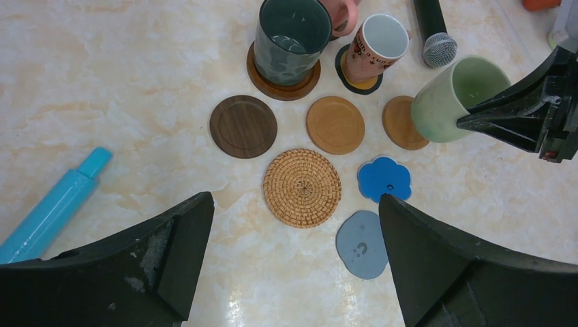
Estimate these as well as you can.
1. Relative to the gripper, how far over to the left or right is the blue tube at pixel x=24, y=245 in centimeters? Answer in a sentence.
I'd say 26.4 cm left.
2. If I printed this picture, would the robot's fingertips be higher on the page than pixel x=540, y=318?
Yes.
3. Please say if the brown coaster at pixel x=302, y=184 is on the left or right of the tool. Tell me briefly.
Hmm, right.
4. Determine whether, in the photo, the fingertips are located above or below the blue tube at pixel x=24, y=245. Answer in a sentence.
In the photo, the fingertips are above the blue tube at pixel x=24, y=245.
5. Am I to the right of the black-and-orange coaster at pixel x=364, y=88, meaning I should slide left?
No.
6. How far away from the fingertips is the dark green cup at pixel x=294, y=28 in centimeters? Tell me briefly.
approx 32.8 cm
